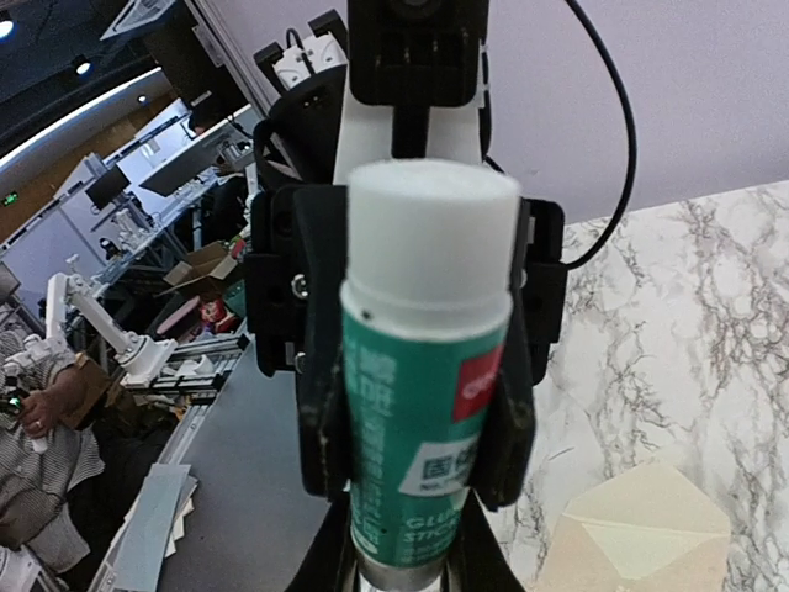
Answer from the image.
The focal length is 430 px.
By how much, and which way, is the envelope off to the side of the gripper in cm? right by 22.1 cm
How far are the gripper fingertips from the white cap @ column 432, row 222 in cm? approximately 7.9 cm
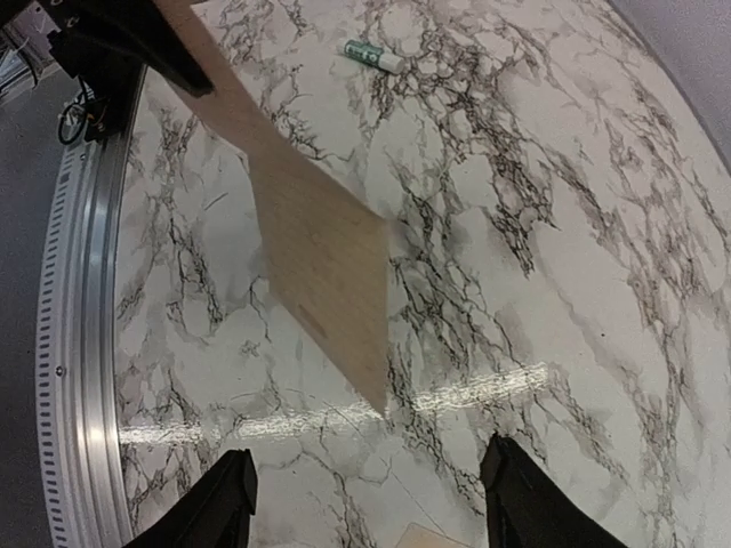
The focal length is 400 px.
By how much, and which way, is the small glue stick off to the side of the gripper in cm? right by 0.7 cm
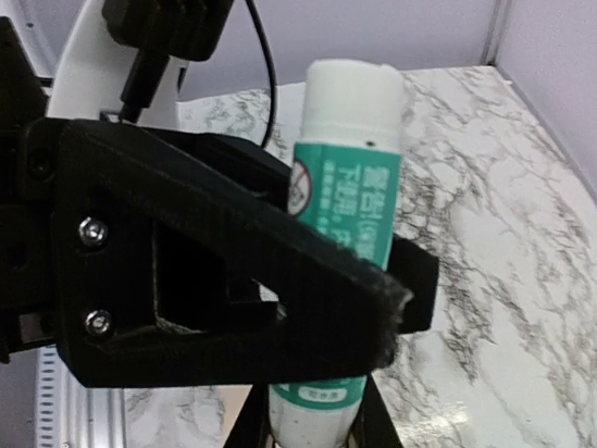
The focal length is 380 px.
By how much, and which way, is the white cap off to the side of the gripper in cm? right by 0.8 cm
